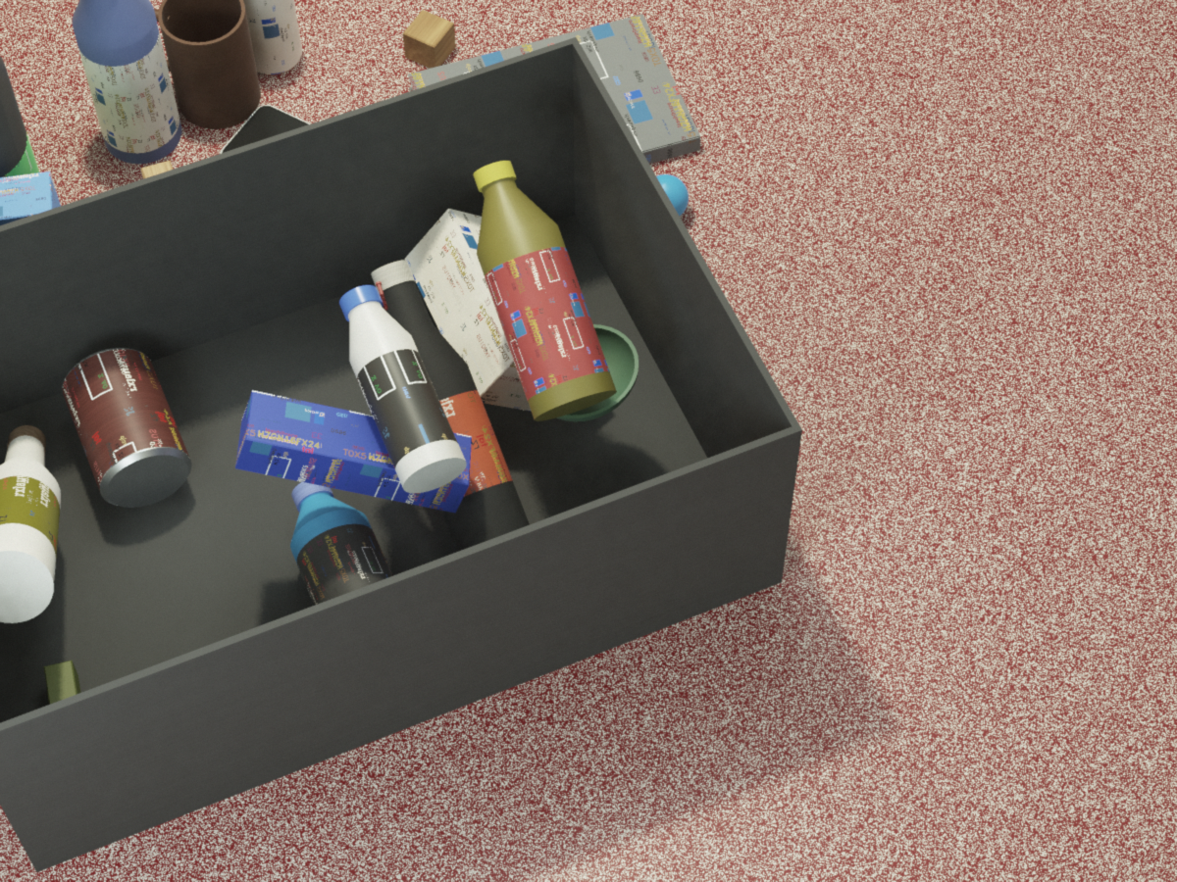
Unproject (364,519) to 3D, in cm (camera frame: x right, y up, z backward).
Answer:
(-17.2, -6.1, -178.8)

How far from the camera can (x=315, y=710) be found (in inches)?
65.59

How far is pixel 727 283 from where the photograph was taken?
1.970 metres

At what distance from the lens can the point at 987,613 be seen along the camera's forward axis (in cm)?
179.9

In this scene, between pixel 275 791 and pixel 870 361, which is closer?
pixel 275 791

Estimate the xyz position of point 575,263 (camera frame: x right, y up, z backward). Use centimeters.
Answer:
(-1.1, 15.1, -197.8)

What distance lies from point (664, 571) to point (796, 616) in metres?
0.139

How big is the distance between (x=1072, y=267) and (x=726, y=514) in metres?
0.472

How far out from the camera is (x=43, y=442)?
185.7 cm

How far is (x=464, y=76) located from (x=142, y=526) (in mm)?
435

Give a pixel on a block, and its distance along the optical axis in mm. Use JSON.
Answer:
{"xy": [429, 39], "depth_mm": 2074}

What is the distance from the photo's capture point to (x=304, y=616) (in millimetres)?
1552

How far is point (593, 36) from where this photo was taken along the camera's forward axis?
6.872ft

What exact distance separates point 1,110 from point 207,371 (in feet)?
0.895

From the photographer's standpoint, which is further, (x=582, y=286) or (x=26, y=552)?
(x=582, y=286)

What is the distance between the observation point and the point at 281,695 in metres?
1.627

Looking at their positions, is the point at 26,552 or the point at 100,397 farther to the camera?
the point at 100,397

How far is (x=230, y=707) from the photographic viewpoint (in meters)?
1.609
